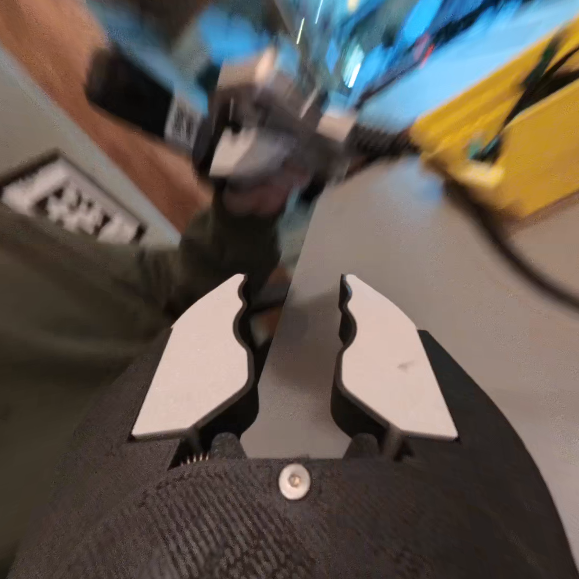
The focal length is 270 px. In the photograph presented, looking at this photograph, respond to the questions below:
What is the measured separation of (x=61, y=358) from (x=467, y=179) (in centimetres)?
45.9

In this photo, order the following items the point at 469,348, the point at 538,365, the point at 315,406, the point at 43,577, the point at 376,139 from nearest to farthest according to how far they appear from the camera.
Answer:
the point at 43,577 < the point at 376,139 < the point at 538,365 < the point at 469,348 < the point at 315,406

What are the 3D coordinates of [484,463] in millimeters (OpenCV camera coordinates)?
(41, 37, 55)

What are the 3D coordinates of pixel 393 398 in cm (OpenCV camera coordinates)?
(2.7, 2.8, 6.8)

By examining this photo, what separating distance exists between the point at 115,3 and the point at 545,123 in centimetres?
556.5

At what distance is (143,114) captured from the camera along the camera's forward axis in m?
0.214

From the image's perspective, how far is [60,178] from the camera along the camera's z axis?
0.791 metres

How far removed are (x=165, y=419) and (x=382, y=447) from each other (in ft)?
0.174

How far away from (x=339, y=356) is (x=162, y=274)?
0.376m

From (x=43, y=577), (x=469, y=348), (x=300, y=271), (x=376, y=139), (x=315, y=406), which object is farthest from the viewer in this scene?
(x=300, y=271)

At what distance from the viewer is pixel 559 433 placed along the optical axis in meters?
0.142

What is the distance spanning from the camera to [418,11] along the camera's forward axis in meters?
3.901

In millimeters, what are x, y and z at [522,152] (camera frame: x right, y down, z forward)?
(205, -120, 234)

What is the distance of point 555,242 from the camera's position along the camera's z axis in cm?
23.1

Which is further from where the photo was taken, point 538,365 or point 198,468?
point 538,365

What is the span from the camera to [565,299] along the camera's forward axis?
0.191 metres

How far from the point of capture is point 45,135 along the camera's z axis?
8.844 feet

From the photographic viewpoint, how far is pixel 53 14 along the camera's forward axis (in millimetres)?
659

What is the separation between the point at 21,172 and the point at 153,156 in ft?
1.065

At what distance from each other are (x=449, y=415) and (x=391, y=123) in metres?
0.915

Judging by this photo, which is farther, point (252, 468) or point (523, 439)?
point (523, 439)

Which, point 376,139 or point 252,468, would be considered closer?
point 252,468

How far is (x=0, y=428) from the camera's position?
0.212 meters
